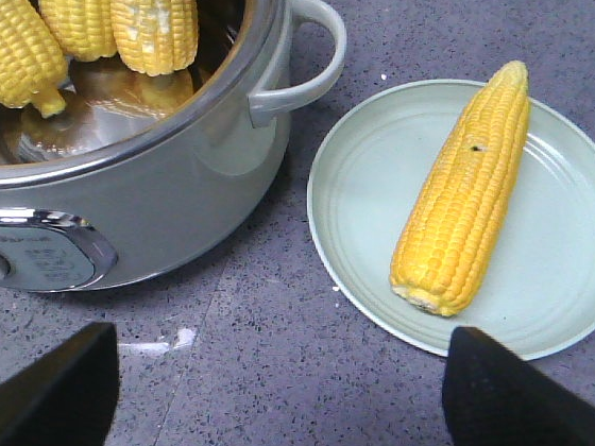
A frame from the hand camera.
1. How big is the sideways gap from the hand to the green plate, and which way, in inches? Use signs: + is right.
+6
2. Tell me the distance from the camera to the green plate. Measure in inches.
13
3. Operator question: is the pot to the gripper's left in this view?
yep
